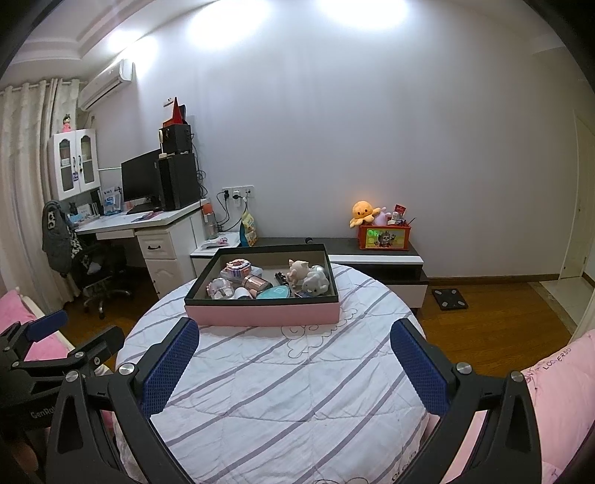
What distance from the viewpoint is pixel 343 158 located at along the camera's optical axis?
1.381m

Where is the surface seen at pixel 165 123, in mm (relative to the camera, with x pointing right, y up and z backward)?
(-859, 885, -1188)

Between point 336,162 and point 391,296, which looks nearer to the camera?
point 391,296

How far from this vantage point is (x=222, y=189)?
5.234ft

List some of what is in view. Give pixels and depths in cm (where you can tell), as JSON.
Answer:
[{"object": "clear globe", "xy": [219, 290]}, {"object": "rose-coloured can", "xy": [258, 284], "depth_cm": 43.6}, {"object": "red toy bin", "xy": [383, 236], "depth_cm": 132.9}, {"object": "orange plush octopus", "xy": [362, 212], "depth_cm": 133.5}, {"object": "low dark cabinet", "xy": [376, 253], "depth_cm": 132.4}]

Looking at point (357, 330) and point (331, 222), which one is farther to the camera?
point (331, 222)

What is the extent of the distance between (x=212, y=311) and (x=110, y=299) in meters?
2.059

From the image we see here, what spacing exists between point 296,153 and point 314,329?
4.288 feet

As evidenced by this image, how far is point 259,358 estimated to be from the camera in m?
0.325

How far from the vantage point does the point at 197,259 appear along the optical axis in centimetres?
141.8

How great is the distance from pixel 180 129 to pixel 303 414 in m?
1.630

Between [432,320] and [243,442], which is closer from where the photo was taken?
[243,442]

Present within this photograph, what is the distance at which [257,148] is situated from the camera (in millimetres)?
1437

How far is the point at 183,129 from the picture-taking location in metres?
1.267

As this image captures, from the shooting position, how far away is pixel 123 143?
1.547 meters

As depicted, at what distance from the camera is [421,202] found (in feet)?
4.581

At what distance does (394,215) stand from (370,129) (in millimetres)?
595

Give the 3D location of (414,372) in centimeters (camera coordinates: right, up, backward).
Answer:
(5.1, -4.9, -7.8)
